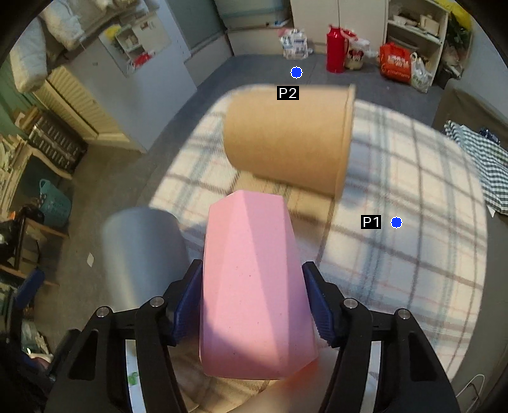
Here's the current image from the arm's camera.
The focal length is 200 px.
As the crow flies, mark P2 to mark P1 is 1354 mm.
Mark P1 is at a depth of 139 mm.
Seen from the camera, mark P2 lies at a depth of 1063 mm.
